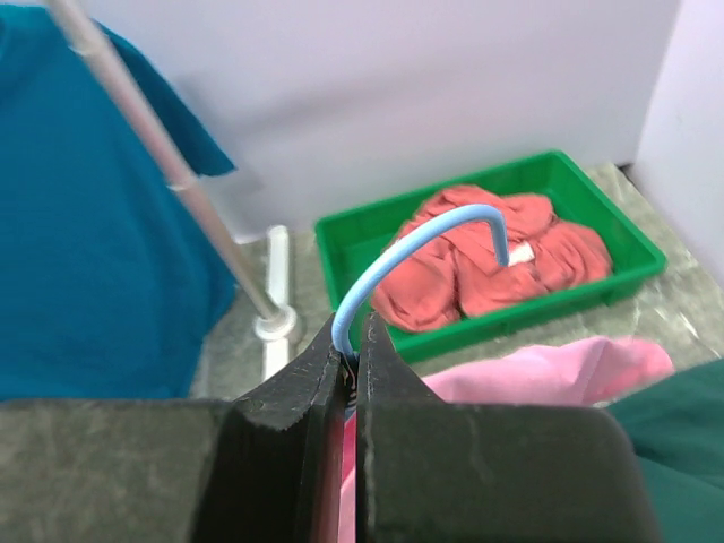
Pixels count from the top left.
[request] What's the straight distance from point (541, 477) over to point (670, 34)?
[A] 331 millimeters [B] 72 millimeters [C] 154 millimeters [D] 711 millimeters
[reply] D
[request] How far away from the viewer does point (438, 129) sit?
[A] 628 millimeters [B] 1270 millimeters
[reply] A
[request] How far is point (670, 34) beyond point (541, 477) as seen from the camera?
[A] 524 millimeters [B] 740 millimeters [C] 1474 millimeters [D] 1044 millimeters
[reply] A
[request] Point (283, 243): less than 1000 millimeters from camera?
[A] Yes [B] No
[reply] A
